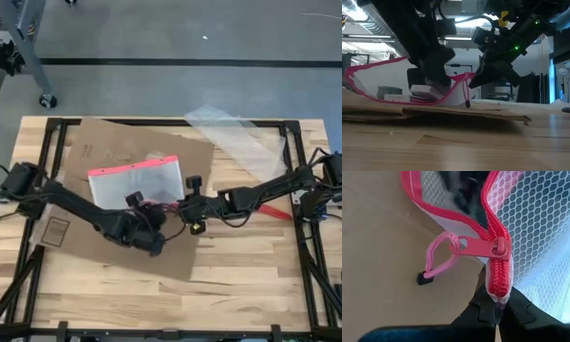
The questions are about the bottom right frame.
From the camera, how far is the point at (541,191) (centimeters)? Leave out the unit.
11.2
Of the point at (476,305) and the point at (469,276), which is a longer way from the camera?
point at (469,276)
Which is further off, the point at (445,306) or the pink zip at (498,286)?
point at (445,306)
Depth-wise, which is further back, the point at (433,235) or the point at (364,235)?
point at (433,235)
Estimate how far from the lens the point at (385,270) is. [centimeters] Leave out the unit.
14.0
